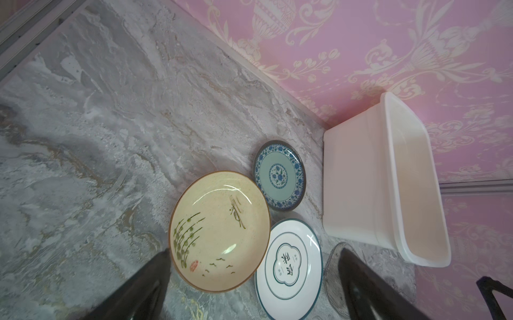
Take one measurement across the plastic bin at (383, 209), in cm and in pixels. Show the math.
Real size ≈ 28.8 cm
Edges: (323, 196), (436, 175)
Apparent size = √((436 - 323)² + (196 - 175)²) = 115 px
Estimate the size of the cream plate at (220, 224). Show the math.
Real size ≈ 17.6 cm
Edges: (169, 231), (269, 231)
Apparent size = 269 - 169 = 100 px
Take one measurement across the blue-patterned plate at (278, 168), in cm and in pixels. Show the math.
Real size ≈ 15.1 cm
Edges: (263, 145), (298, 204)
Apparent size = √((298 - 263)² + (204 - 145)²) = 69 px
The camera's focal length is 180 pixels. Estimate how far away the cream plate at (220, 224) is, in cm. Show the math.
Distance = focal length · real size / apparent size = 180 · 17.6 / 100 = 31.7 cm
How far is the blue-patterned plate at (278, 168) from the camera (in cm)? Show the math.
Distance = focal length · real size / apparent size = 180 · 15.1 / 69 = 39.4 cm
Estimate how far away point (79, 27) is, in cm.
27.7
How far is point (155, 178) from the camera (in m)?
0.288
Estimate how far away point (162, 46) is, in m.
0.340
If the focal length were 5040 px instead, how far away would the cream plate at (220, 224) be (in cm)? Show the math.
Distance = focal length · real size / apparent size = 5040 · 17.6 / 100 = 887.0 cm
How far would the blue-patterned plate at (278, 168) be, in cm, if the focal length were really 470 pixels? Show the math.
Distance = focal length · real size / apparent size = 470 · 15.1 / 69 = 102.9 cm
